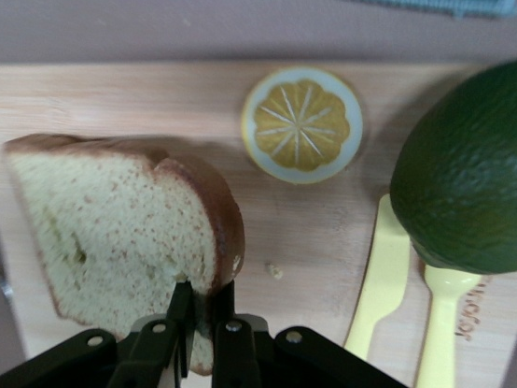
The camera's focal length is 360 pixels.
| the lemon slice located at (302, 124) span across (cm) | 6 |
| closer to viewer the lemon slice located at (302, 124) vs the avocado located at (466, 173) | avocado |
